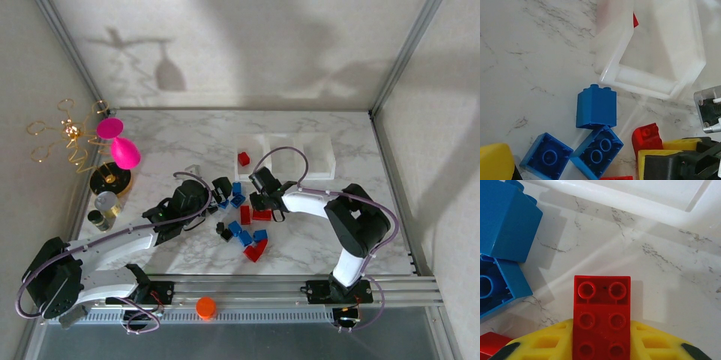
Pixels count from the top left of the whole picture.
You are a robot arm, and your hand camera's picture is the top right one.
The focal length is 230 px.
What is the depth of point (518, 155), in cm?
20.2
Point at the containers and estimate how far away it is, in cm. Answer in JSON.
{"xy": [673, 40], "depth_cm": 32.9}
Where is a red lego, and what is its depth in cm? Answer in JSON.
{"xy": [648, 136], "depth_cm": 27.9}
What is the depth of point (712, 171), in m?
0.193
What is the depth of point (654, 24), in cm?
37.0
